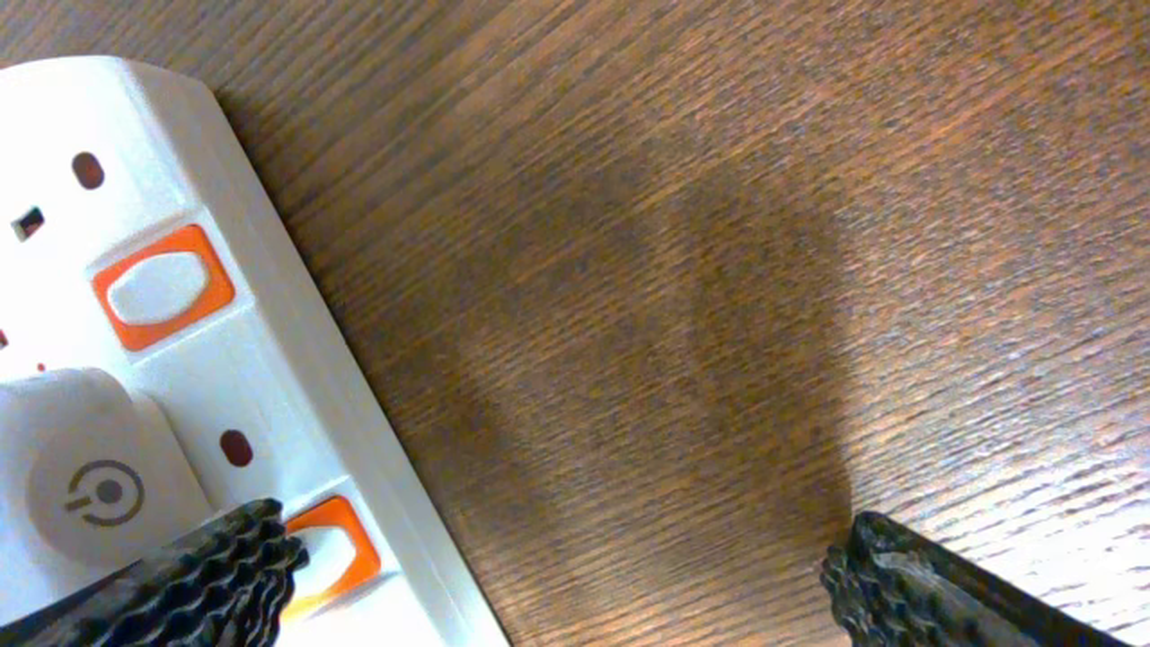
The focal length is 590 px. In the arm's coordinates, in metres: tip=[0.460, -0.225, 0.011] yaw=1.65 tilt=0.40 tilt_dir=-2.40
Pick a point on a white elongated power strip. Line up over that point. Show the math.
White elongated power strip: at (130, 180)
Spot straight below the gripper: (591, 495)
Error right in the image ≈ -0.078 m
Error up in the image ≈ 0.058 m
Image right, in the arm's axes = (cos(yaw), sin(yaw)) = (cos(1.65), sin(1.65)) = (-0.079, 0.997)
Image up, in the arm's axes = (-sin(yaw), cos(yaw)) = (-0.997, -0.079)
Move = error right × image right + error up × image up = -0.078 × (-0.079, 0.997) + 0.058 × (-0.997, -0.079) = (-0.052, -0.082) m
Target = tip + move = (0.460, -0.225) + (-0.052, -0.082) = (0.408, -0.307) m
Length of the move = √((-0.052)² + (-0.082)²) = 0.097 m
Already lined up (within 0.02 m)? 0.097 ≥ 0.02, so no
